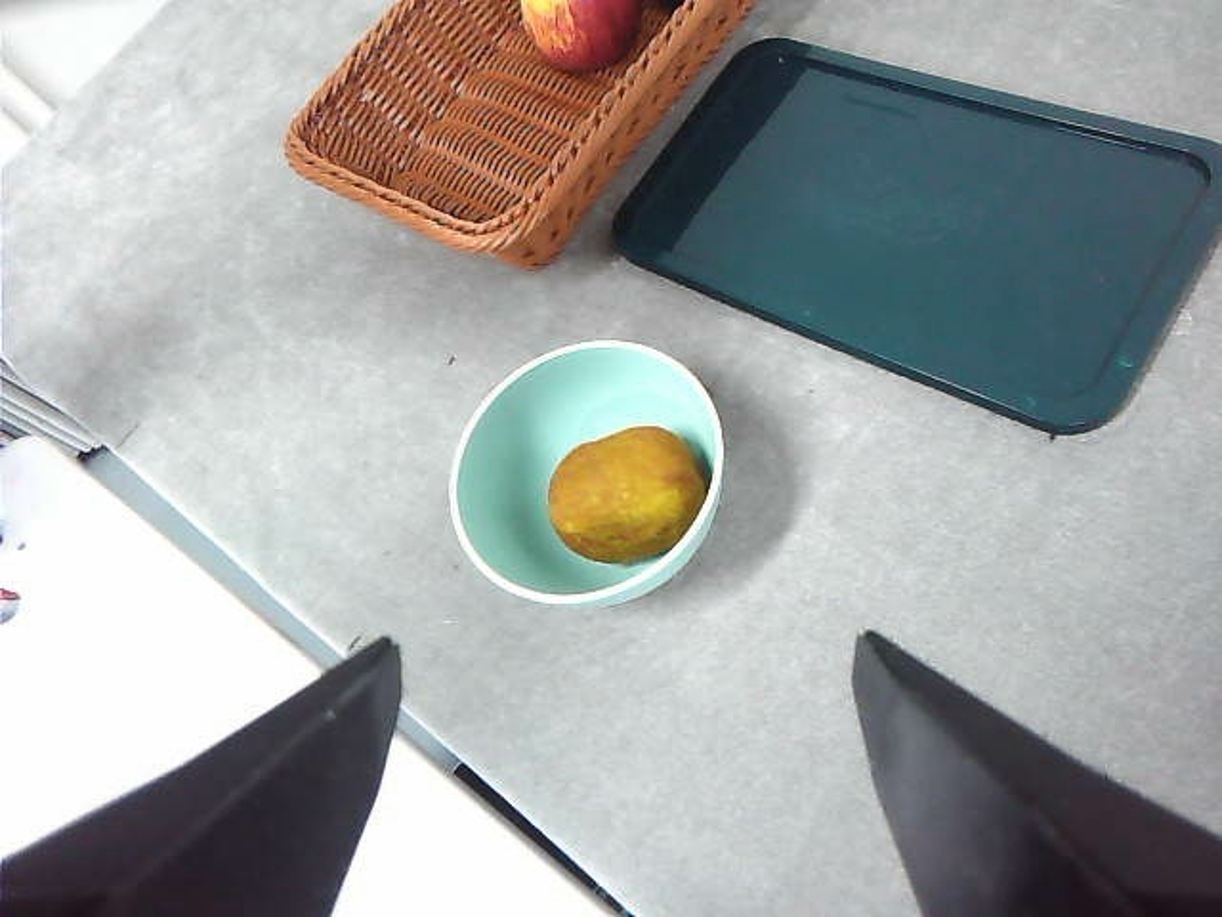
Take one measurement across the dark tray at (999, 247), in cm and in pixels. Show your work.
Actual size ≈ 26.8 cm
Opposite edges: (693, 113), (1177, 306)
Size in the image = √((1177 - 693)² + (306 - 113)²) = 521 px
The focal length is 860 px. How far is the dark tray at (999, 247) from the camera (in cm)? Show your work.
Distance = focal length × actual size / size in the image = 860 × 26.8 / 521 = 44.2 cm
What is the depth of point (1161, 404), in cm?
35.7
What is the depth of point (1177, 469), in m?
0.344
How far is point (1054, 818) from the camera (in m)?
0.075
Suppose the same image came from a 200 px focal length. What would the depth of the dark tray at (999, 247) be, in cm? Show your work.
Distance = focal length × actual size / size in the image = 200 × 26.8 / 521 = 10.3 cm
